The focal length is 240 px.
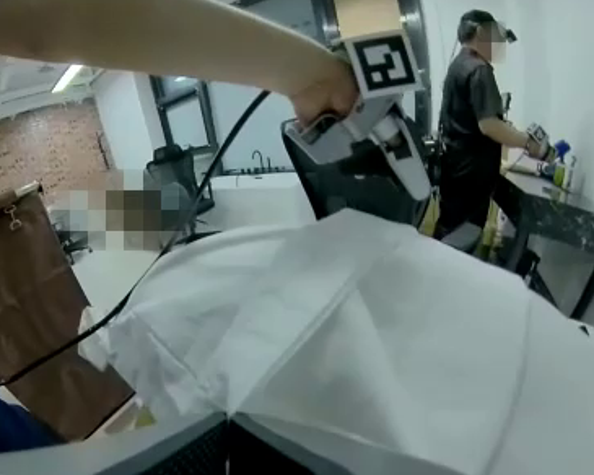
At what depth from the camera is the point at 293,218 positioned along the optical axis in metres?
2.380

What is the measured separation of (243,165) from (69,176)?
9.998 ft

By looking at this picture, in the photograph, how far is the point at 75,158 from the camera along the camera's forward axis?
3167 mm

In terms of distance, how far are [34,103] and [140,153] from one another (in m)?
1.978

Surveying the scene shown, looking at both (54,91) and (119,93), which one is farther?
(119,93)

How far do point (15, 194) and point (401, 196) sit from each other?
98.6 centimetres

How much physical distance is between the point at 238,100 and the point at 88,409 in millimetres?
3302

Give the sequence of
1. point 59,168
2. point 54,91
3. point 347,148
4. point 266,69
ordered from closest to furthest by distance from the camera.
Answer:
1. point 266,69
2. point 347,148
3. point 54,91
4. point 59,168

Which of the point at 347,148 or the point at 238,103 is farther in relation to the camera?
the point at 238,103

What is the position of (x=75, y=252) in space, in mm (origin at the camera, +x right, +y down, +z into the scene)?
(-3192, 69, 2705)

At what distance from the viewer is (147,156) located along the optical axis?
341.8cm

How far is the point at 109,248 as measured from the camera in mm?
2771

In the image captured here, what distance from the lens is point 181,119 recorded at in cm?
331.1

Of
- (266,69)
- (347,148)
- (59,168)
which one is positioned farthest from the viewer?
(59,168)

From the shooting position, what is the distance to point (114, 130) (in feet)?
11.332

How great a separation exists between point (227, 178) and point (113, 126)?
2.462 meters

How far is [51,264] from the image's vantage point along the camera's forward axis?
481 millimetres

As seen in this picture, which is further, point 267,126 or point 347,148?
point 267,126

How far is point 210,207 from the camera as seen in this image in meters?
2.315

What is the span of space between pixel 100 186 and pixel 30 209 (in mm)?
4303

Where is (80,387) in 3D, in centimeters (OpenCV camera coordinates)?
(-71.1, 48.5, 51.1)

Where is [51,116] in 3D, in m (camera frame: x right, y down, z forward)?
(-3.733, -2.292, 2.700)

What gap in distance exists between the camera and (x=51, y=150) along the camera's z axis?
2774 millimetres
